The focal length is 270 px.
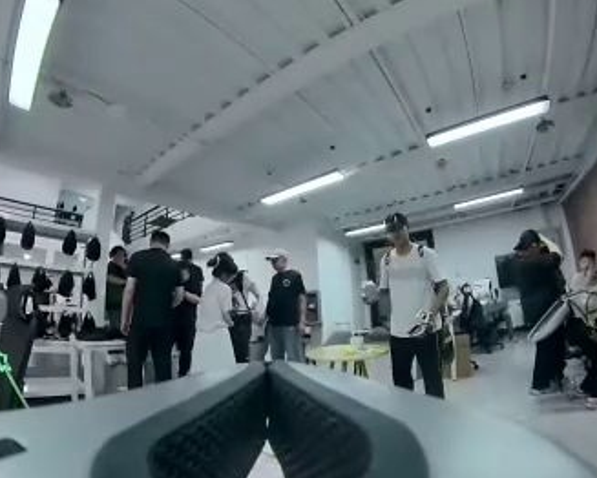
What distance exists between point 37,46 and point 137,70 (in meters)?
0.880

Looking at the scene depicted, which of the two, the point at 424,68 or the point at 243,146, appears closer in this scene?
the point at 424,68

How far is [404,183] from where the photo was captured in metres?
4.618

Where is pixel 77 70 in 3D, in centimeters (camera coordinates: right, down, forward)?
(-181.4, -141.4, 164.5)

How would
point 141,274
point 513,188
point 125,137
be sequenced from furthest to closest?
point 513,188 > point 125,137 > point 141,274

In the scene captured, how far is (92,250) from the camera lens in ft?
8.287

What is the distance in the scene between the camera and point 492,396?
92.31 inches

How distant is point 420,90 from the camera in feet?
8.075

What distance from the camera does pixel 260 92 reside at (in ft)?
7.235

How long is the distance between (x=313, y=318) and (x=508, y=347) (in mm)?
3627

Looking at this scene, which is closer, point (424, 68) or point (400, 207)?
point (424, 68)

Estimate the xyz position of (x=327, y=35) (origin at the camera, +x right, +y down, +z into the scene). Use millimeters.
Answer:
(253, -1531, 1801)

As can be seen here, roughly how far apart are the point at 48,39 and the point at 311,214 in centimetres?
481.8

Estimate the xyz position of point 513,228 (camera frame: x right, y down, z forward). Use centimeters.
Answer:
(453.7, -17.0, 513.0)

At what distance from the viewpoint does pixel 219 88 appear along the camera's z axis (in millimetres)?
2228

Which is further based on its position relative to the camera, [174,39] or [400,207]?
[400,207]

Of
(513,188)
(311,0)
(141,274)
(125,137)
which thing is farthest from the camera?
(513,188)

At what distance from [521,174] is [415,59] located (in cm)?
388.0

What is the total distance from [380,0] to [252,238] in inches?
201.13

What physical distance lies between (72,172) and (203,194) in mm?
2128

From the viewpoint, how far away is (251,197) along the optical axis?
4916 millimetres

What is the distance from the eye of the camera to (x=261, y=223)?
5681 millimetres

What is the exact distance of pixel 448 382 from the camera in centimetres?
309.3
